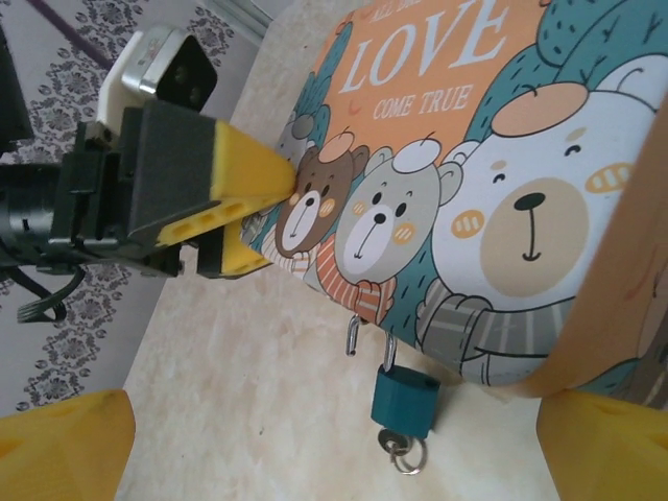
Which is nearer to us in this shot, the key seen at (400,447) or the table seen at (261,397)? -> the key
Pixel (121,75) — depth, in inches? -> 8.4 inches
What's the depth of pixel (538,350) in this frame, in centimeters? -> 7.4 centimeters
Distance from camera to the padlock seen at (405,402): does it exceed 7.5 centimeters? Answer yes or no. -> yes
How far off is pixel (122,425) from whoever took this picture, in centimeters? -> 8.9 centimeters
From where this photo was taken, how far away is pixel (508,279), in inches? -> 3.3 inches
